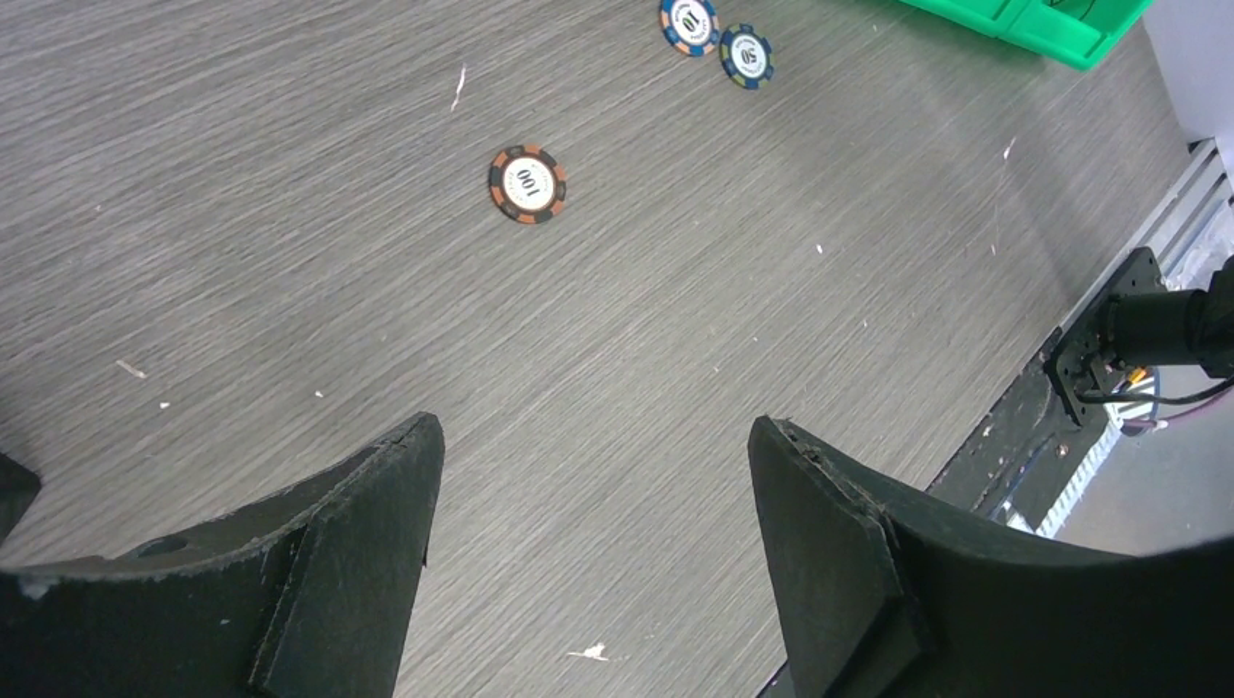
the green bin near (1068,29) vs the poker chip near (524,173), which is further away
The green bin, I'd say.
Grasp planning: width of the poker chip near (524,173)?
My estimate is 0.039 metres.
